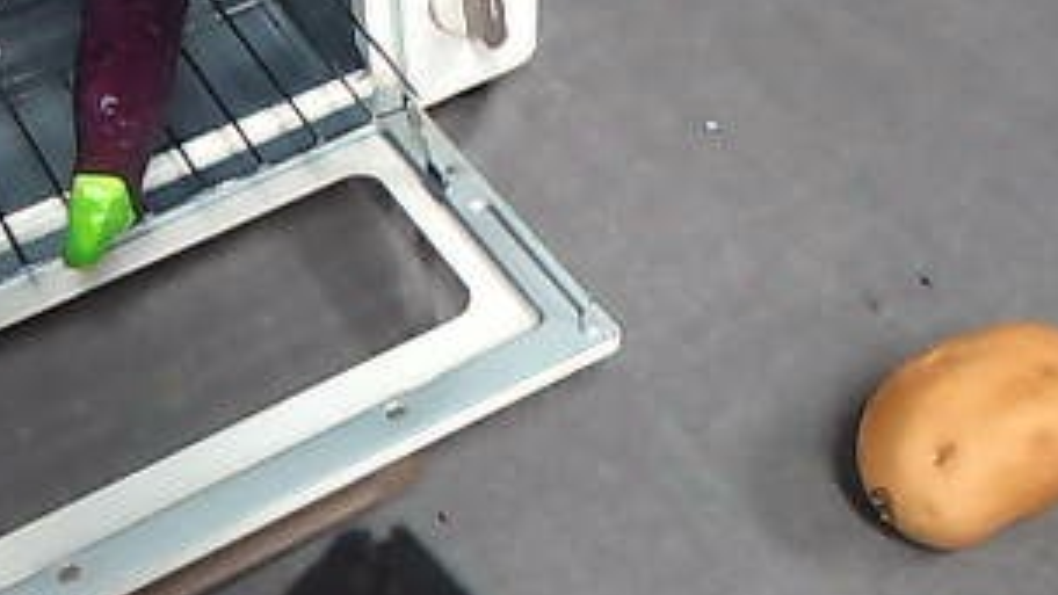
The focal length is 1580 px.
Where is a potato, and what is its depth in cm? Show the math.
Position in the image: (993, 419)
Opposite edges: (948, 339), (1035, 513)
Size in the image = √((1035 - 948)² + (513 - 339)²) = 195 px
True size ≈ 6.2 cm
Depth = focal length × true size / size in the image = 1580 × 6.2 / 195 = 50.2 cm
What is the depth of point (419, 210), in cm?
60.5
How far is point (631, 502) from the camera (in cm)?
56.2
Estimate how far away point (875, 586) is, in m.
0.53
